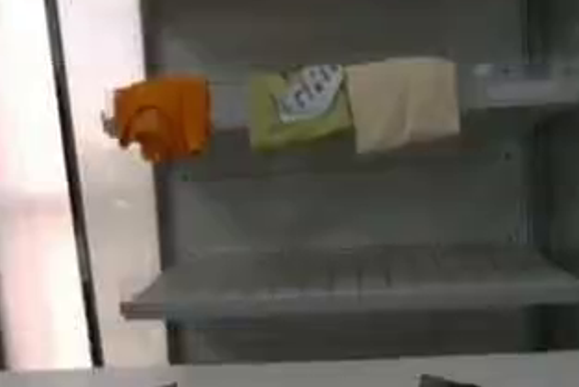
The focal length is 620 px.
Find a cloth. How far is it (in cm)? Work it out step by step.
Position in the image: (402, 91)
Opposite edges: (352, 110), (456, 94)
Span in the image = sqrt((456 - 352)^2 + (110 - 94)^2) = 105 px
Physical span: about 18.9 cm
Distance from the camera = focal length * physical span / span in the image = 620 * 18.9 / 105 = 111.6 cm
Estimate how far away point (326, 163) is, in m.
1.516
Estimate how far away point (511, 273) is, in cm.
123.7
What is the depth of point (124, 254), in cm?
175.4
